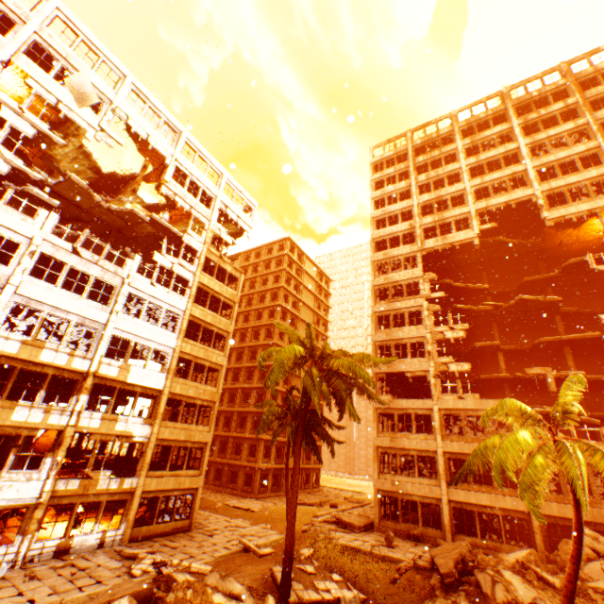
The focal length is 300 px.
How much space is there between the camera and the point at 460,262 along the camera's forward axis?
3191cm

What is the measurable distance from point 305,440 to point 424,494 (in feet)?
38.5

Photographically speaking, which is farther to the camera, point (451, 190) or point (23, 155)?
point (451, 190)

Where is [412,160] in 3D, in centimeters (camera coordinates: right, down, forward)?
(1299, -1653, 3538)

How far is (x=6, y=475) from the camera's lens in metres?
13.9

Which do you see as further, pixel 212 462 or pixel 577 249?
pixel 212 462

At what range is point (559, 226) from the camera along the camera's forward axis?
30.1 m

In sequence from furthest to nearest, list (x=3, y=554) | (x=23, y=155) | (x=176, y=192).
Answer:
(x=176, y=192) → (x=23, y=155) → (x=3, y=554)

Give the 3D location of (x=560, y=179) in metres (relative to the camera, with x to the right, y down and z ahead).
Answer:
(21.98, -10.41, 25.72)

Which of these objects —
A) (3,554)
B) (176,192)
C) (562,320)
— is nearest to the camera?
(3,554)

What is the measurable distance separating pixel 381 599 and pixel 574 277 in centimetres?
2970

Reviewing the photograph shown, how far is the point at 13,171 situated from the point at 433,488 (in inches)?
1281

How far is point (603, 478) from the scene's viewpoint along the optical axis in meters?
22.3

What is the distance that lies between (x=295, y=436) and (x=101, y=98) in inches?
1007

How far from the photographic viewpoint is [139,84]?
23391mm

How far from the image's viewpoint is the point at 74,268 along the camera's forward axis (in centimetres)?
1775

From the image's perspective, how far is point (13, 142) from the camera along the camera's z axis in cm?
1828

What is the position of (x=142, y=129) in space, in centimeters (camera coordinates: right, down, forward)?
(-1214, -1315, 2306)

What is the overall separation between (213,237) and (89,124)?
12492mm

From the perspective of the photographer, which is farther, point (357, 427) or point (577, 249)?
point (357, 427)

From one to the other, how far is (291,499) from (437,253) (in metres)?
26.3

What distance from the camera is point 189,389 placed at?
22.8 m

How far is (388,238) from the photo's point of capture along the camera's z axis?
32.9m
